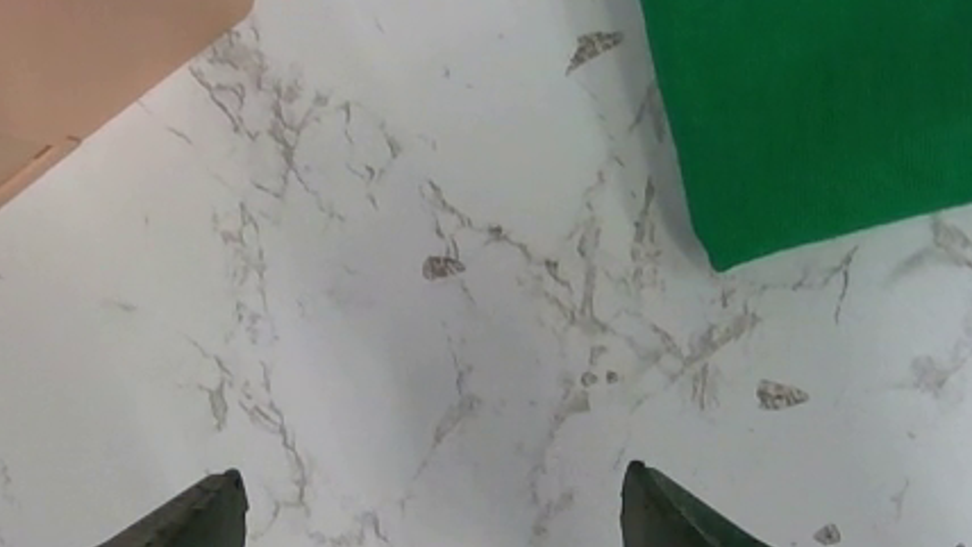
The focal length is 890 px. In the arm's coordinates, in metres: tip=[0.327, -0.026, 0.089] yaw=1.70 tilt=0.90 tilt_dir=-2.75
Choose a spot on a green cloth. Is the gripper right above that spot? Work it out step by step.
Green cloth: at (905, 26)
Going straight down, the gripper lands at: (526, 450)
Error right in the picture ≈ 0.081 m
Error up in the picture ≈ 0.088 m
Picture right, in the arm's axes = (cos(yaw), sin(yaw)) = (cos(1.70), sin(1.70)) = (-0.129, 0.992)
Picture up, in the arm's axes = (-sin(yaw), cos(yaw)) = (-0.992, -0.129)
Move = error right * picture right + error up * picture up = 0.081 * (-0.129, 0.992) + 0.088 * (-0.992, -0.129) = (-0.098, 0.069) m
Target = tip + move = (0.327, -0.026) + (-0.098, 0.069) = (0.229, 0.043) m
Length of the move = sqrt((-0.098)^2 + 0.069^2) = 0.120 m
Lined up (within 0.02 m)? 0.120 >= 0.02, so no
